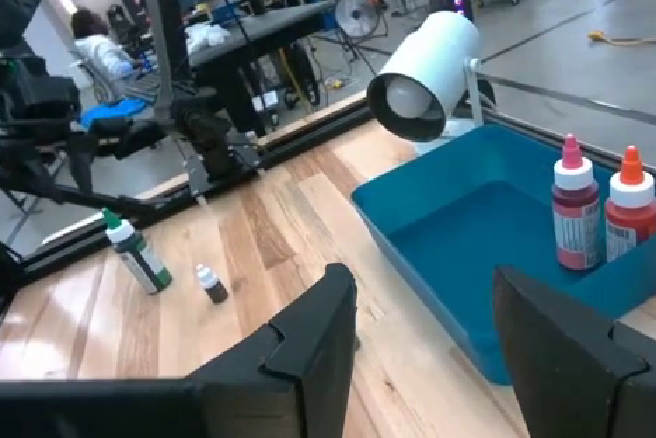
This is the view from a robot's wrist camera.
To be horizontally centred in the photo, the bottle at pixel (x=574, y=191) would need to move left.
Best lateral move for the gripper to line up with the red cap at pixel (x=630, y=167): right.
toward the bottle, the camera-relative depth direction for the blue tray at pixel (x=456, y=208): closer
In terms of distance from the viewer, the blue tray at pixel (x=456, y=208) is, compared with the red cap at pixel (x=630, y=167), farther.
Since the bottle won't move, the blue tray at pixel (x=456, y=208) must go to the right in the image to meet it.
